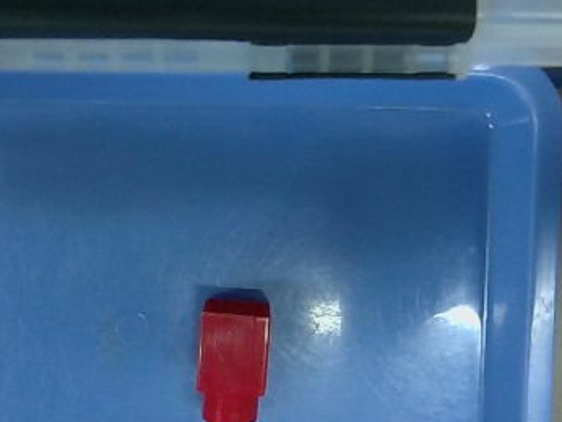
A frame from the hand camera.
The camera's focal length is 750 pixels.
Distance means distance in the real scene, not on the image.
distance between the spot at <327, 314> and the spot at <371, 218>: 5 cm.
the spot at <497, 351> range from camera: 36 cm.
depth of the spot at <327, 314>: 36 cm.
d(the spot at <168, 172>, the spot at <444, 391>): 17 cm.
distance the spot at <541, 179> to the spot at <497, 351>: 9 cm.
